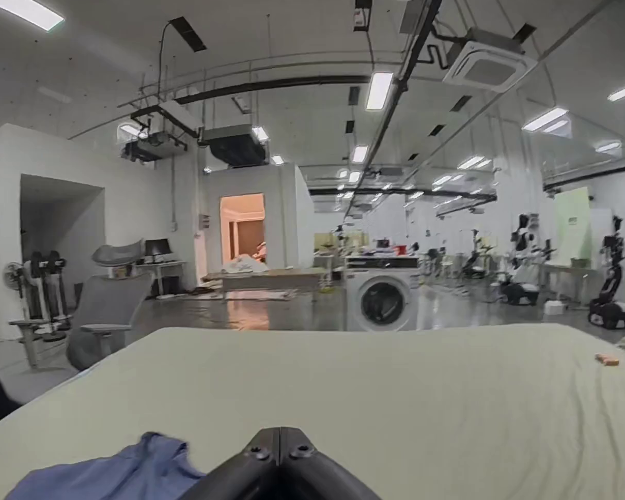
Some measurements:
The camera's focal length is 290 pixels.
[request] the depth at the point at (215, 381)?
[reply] roughly 26.6 in
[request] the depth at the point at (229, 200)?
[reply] roughly 297.3 in
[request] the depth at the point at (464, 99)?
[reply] roughly 285.6 in
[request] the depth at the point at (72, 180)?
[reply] roughly 150.3 in
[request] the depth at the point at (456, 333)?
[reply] roughly 42.7 in
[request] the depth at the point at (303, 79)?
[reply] roughly 177.9 in
